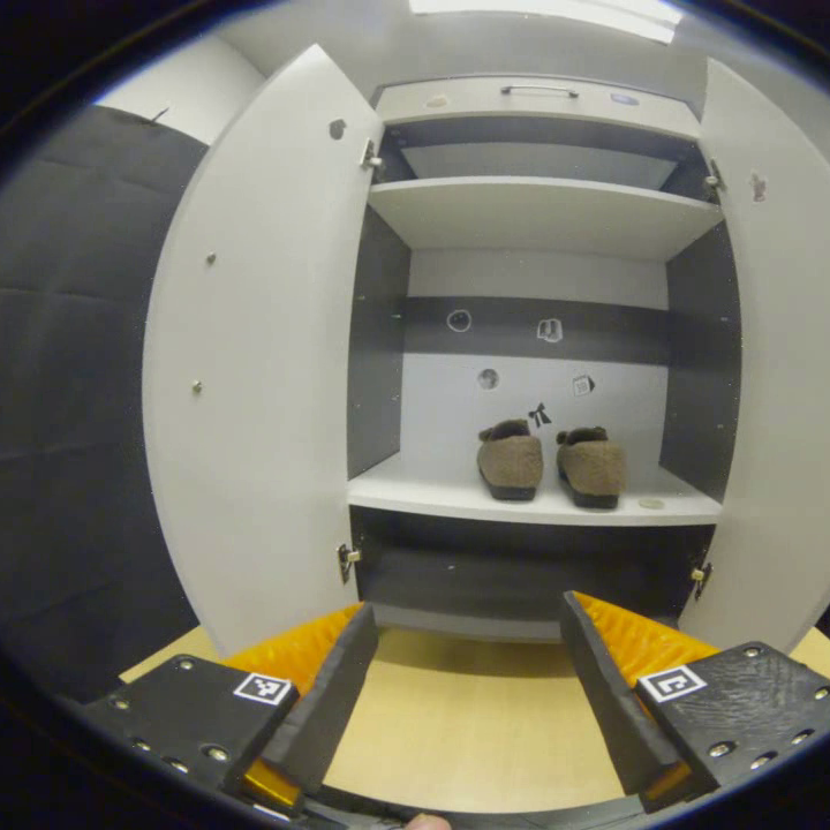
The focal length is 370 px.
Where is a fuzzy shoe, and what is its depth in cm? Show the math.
Position in the image: (508, 459)
Opposite edges: (477, 459), (542, 459)
Span in the image = 542 - 477 = 65 px
Real span: about 8.0 cm
Depth = focal length * real span / span in the image = 370 * 8.0 / 65 = 45.5 cm
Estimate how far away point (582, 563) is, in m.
0.65
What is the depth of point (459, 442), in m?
0.68
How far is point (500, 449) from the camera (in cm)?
43.2
